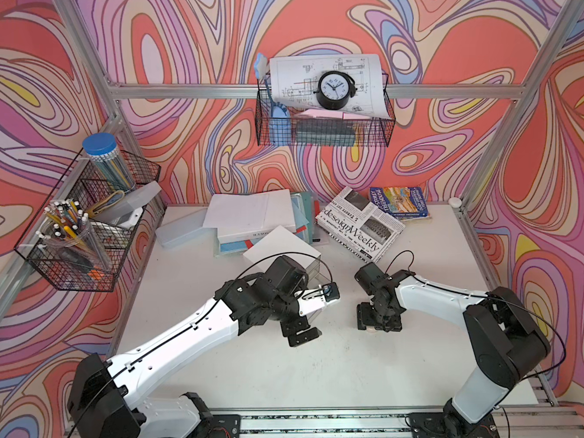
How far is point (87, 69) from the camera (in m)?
0.84
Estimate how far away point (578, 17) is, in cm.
75.9
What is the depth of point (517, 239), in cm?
97.4
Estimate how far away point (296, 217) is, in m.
1.12
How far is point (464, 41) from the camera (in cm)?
83.9
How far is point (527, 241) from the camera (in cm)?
92.1
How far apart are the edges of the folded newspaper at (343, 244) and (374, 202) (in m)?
0.20
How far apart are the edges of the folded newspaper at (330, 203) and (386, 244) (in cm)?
23.6
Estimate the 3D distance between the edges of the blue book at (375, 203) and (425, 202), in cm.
18.3
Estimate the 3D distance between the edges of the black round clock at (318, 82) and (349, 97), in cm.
9.0
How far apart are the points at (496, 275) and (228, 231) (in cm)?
91.6
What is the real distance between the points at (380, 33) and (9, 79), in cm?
83.5
